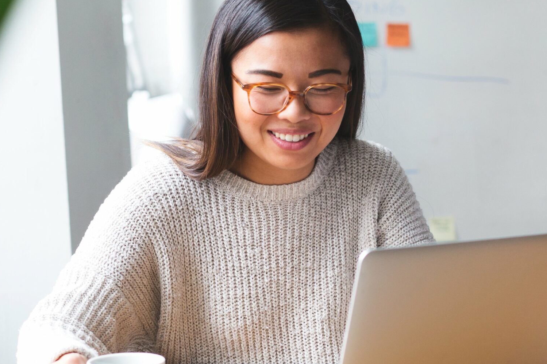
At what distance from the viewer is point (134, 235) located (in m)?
1.33

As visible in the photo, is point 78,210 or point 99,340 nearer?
point 99,340

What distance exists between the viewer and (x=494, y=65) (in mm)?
2430

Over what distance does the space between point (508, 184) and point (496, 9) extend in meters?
0.53

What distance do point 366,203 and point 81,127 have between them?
0.85 m

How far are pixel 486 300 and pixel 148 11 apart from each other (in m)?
2.25

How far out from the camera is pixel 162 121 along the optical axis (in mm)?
2658

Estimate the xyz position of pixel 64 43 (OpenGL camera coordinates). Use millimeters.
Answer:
(-484, 321, -1941)

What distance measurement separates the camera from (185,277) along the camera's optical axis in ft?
4.64

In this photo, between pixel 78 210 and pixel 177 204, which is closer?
pixel 177 204

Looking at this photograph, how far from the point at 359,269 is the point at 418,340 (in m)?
0.10

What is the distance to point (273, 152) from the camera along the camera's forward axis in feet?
4.52

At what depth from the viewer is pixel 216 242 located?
1.41 meters

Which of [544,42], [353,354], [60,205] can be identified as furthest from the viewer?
[544,42]

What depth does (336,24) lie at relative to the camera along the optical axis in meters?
1.38

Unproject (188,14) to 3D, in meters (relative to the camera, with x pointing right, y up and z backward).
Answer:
(-0.28, 0.55, -2.73)

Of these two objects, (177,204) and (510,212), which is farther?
(510,212)

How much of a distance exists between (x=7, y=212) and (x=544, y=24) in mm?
1612

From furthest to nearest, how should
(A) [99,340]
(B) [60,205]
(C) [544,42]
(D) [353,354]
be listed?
1. (C) [544,42]
2. (B) [60,205]
3. (A) [99,340]
4. (D) [353,354]

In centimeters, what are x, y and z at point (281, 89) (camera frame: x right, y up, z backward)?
(1, 15, -134)

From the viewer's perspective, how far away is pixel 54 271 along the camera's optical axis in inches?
77.6

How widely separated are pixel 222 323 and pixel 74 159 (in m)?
0.75

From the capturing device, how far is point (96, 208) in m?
2.13
